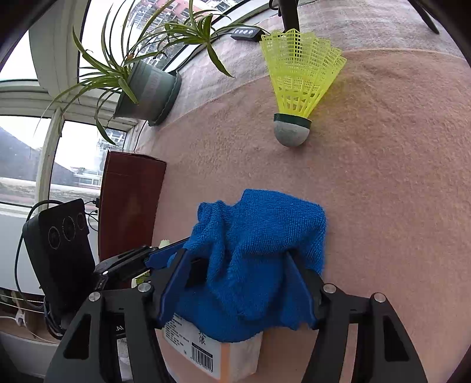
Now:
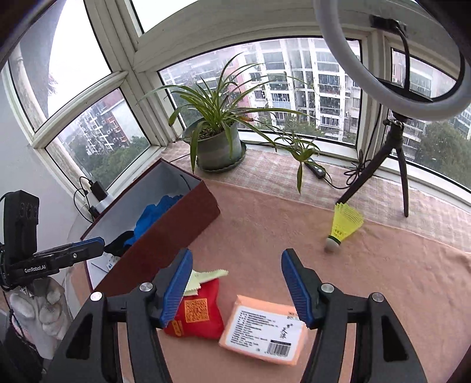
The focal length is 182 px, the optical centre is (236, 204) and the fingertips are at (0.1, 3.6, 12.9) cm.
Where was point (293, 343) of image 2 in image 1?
[214, 355]
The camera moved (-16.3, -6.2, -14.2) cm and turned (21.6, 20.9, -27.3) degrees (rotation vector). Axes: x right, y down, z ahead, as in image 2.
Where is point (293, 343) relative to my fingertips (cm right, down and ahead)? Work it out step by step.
In image 1: (214, 355)
Lens distortion: too large to triangulate
Estimated depth ~ 17.5 cm
Right of the camera ~ 7.3 cm
Down from the camera ~ 17.8 cm
From the fingertips = (right, down, depth) - fingertips = (7.3, 17.8, 17.5) - (0.1, 3.6, 12.9) = (7.2, 14.2, 4.6) cm
Would the fingertips close on that exact spot? no
